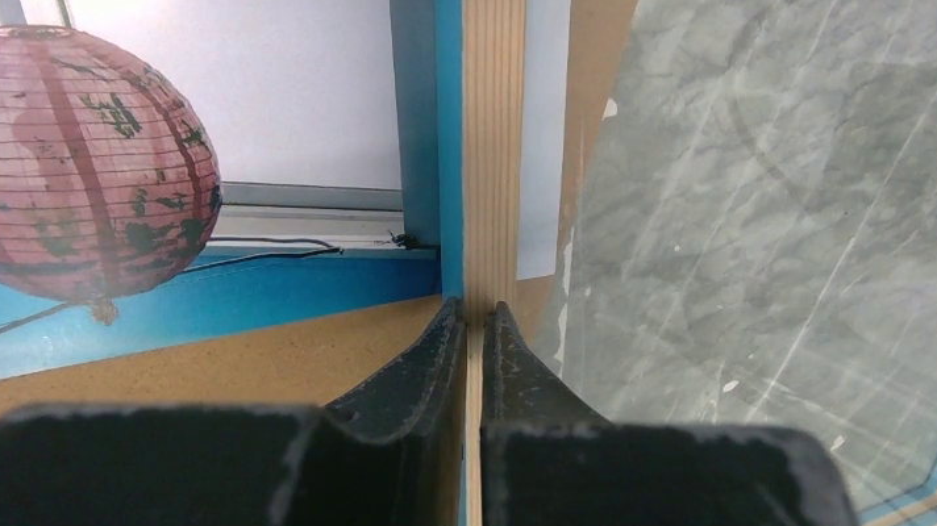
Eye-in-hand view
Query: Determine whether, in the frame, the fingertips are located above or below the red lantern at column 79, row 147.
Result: below
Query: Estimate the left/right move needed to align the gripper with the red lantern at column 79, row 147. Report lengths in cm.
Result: left by 8.2 cm
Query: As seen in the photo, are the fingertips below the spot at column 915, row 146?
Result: yes
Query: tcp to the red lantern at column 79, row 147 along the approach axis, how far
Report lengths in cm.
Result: about 0.7 cm
